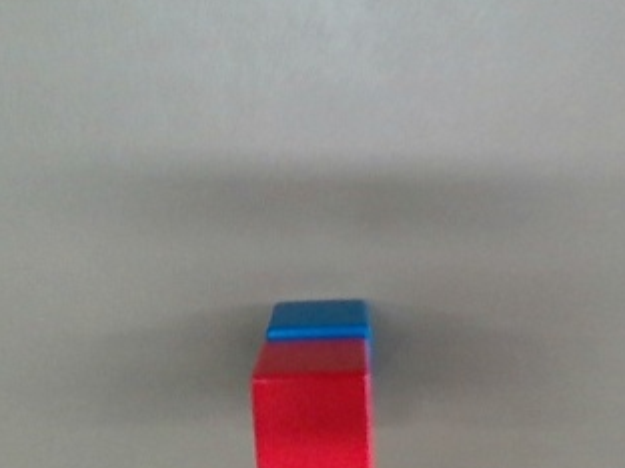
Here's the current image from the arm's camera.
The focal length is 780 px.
the depth at the red block located at <313, 425>, in meters? Round it.
0.33 m.
the depth at pixel <541, 297>, in meters? Round it.
0.41 m.
the depth at pixel <601, 303>, in meters? Round it.
0.41 m.
